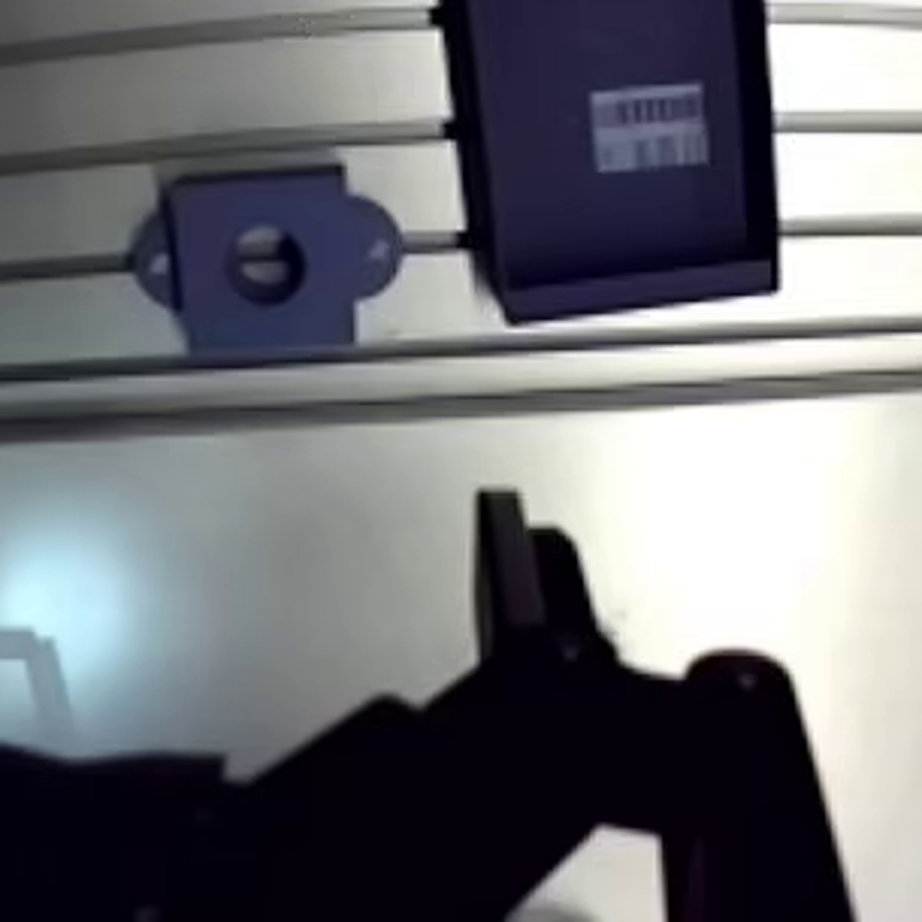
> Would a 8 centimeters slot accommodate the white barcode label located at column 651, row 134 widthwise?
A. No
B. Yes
B. Yes
